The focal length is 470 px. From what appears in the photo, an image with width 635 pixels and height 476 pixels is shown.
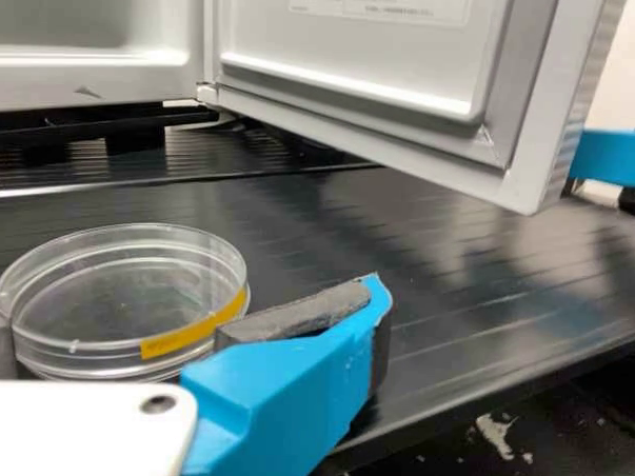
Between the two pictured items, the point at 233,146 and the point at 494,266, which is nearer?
the point at 494,266

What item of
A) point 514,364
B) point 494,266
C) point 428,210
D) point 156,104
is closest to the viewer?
point 514,364

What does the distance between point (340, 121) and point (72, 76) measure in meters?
0.216

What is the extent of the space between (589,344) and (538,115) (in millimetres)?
112

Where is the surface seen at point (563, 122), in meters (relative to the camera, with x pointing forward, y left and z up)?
(0.230, -0.119, 0.056)

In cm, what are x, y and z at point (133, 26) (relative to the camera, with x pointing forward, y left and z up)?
(48.1, 18.8, 21.5)

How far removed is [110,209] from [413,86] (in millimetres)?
201

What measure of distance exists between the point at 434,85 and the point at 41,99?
0.288 metres

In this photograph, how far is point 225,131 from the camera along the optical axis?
50.4cm

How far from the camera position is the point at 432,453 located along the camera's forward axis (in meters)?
0.343

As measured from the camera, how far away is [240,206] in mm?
323

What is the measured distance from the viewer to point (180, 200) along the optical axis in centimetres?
32.1

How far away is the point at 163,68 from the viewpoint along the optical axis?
434mm

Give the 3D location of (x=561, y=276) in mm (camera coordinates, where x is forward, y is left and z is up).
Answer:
(281, -143, -22)

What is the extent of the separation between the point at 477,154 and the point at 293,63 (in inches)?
6.54

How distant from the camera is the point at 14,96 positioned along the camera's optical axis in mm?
338

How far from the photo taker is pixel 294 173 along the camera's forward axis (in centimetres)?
40.7

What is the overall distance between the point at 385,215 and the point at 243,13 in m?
0.206

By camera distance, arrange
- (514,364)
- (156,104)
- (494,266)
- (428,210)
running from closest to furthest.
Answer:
(514,364) → (494,266) → (428,210) → (156,104)

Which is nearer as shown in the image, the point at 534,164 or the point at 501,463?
the point at 534,164

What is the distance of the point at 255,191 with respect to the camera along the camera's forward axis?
352 mm

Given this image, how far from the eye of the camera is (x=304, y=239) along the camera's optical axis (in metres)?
0.288

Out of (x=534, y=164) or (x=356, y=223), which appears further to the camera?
(x=356, y=223)
